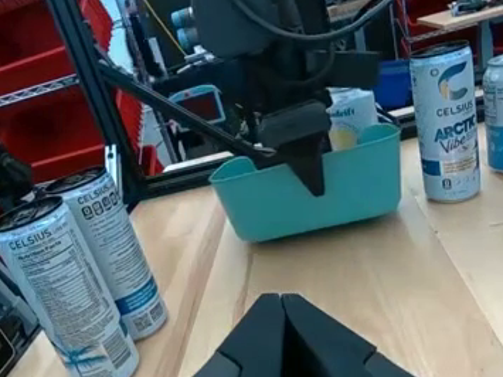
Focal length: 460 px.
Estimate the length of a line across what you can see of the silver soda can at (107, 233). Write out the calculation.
Real size ≈ 15.9 cm
Opposite edges: (73, 175), (162, 325)
Apparent size = √((162 − 73)² + (325 − 175)²) = 174 px
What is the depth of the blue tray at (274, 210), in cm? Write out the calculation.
Real size ≈ 17.8 cm
Opposite edges: (224, 206), (398, 165)
Apparent size = √((398 − 224)² + (206 − 165)²) = 179 px
Distance = focal length × real size ÷ apparent size = 460 × 17.8 ÷ 179 = 45.7 cm
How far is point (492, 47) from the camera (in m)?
3.131
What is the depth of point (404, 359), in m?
0.317
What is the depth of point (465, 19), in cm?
280.1
